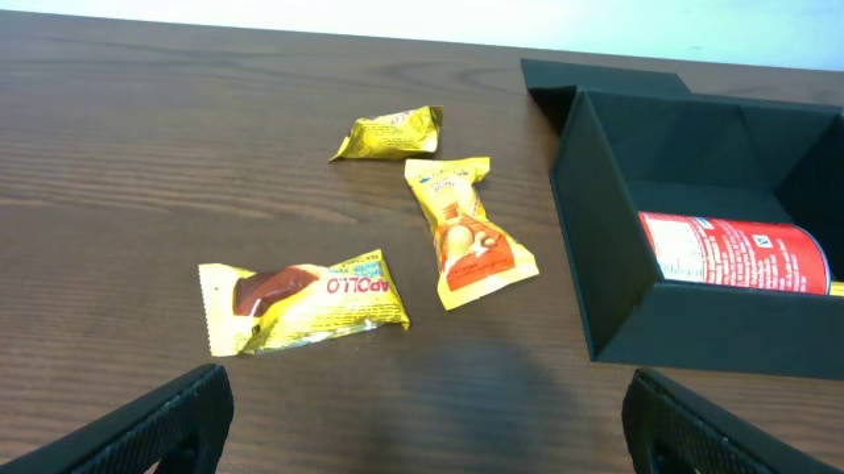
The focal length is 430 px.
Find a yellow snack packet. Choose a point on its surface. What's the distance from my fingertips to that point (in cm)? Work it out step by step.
Where the fingertips would meet: at (420, 389), depth ~ 9.5 cm
Yellow snack packet: at (397, 136), depth ~ 35.8 cm
Forward = object depth - fingertip depth = 35.8 - 9.5 = 26.3 cm
Right of the fingertips ~ -2.2 cm
Down from the fingertips ~ -11.9 cm
Straight-line distance = sqrt(forward**2 + right**2 + down**2) = sqrt(26.3**2 + (-2.2)**2 + (-11.9)**2) = 29.0 cm
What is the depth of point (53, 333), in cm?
24.1
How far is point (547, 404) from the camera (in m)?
0.231
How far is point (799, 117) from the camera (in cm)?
32.1
